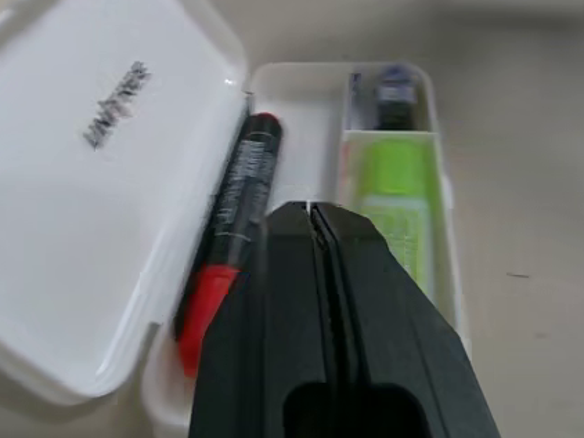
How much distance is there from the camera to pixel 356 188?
0.21 m

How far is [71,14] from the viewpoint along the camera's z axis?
0.18 metres

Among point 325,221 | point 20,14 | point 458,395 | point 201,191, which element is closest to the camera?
point 458,395

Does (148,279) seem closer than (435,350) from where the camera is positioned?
No

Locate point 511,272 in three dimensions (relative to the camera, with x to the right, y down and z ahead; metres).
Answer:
(0.077, 0.019, 0.195)

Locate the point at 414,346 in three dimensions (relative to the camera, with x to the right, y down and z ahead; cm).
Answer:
(1.4, 1.5, 6.5)

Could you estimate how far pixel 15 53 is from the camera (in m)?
0.16

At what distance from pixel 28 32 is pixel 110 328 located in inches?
3.83

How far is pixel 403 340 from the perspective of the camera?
0.07m

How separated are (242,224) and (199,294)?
1.41 inches

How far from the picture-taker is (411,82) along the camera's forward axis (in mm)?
270

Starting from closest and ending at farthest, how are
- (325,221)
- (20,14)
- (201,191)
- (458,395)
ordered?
(458,395) < (325,221) < (20,14) < (201,191)

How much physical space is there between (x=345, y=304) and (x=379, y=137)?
161mm

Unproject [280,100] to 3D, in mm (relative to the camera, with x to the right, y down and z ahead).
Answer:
(-6, -61, 277)

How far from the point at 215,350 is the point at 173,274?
12.8 cm

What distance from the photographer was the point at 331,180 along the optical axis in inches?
9.21

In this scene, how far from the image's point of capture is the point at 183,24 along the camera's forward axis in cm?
24.6

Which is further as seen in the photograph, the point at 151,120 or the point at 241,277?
the point at 151,120

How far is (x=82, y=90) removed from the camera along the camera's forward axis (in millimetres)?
181

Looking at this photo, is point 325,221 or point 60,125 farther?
point 60,125

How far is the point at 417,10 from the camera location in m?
0.35

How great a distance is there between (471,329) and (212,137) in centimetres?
13.5

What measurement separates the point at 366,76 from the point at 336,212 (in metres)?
0.21
